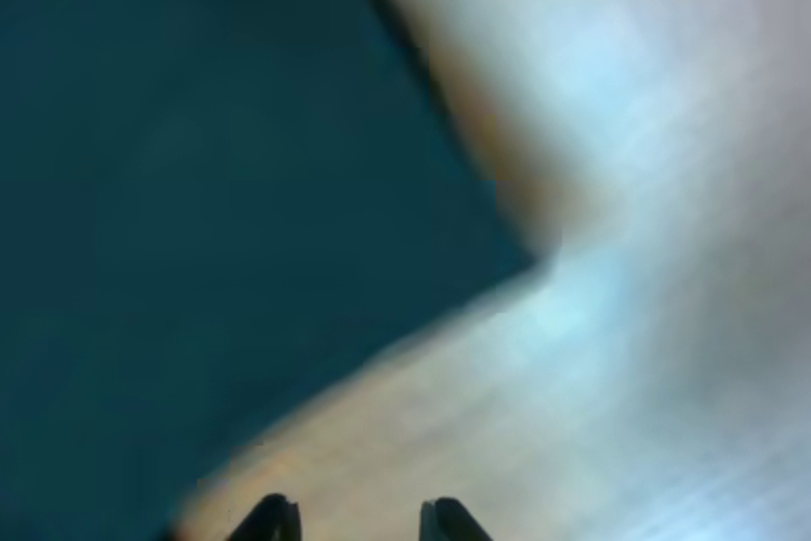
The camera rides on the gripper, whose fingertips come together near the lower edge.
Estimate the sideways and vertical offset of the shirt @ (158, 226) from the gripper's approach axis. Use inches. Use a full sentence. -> To line the gripper up with the shirt @ (158, 226) in its own frame, it should move 5 in to the left and 3 in down.
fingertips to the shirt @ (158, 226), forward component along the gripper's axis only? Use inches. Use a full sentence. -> To be level with the shirt, the gripper must still advance 14 in.
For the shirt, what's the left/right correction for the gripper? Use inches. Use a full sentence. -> I need to move sideways to line up with the shirt, and the move is 5 in to the left.
